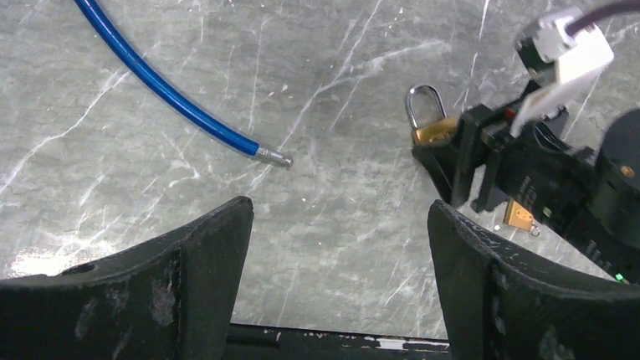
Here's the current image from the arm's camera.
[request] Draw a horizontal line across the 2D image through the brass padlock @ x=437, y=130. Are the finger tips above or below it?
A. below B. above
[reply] A
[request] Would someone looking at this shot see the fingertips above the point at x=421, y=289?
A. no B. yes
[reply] B
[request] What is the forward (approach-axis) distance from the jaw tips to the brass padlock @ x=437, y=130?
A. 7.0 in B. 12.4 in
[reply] A
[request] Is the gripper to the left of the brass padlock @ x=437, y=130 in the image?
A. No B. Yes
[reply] B
